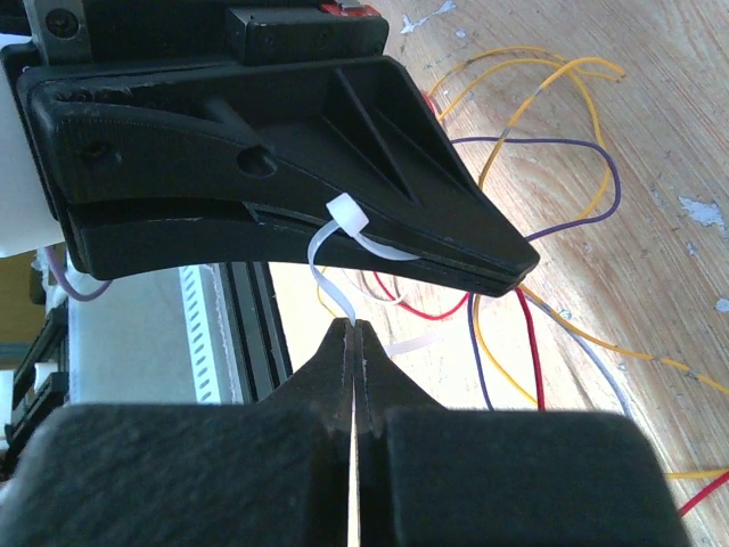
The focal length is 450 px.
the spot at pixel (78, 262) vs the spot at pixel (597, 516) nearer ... The spot at pixel (597, 516).
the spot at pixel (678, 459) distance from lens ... 16 centimeters.
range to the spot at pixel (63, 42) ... 10 centimeters.
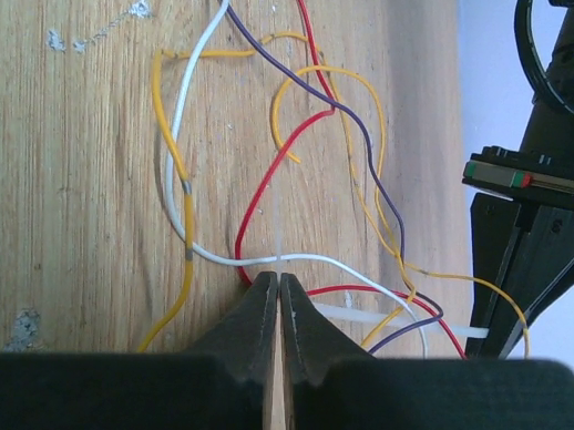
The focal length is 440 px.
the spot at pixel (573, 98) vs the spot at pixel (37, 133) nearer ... The spot at pixel (37, 133).
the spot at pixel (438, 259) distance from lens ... 41 centimeters.
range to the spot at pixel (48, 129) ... 9 centimeters.
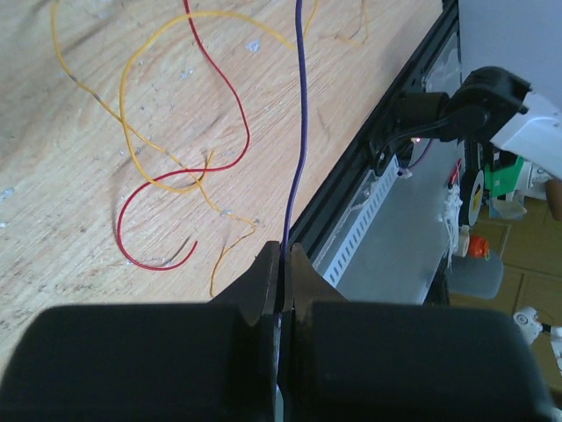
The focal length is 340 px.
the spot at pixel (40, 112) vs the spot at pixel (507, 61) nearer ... The spot at pixel (40, 112).
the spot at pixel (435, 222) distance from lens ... 75 centimeters.
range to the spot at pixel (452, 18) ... 62 centimeters.
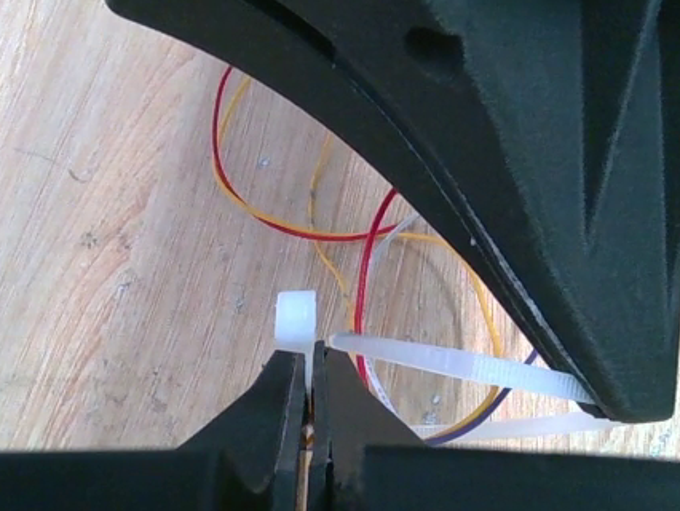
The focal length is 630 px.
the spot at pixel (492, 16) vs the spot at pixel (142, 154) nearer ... The spot at pixel (492, 16).
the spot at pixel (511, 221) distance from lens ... 10 centimeters.
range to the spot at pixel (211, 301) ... 26 centimeters.
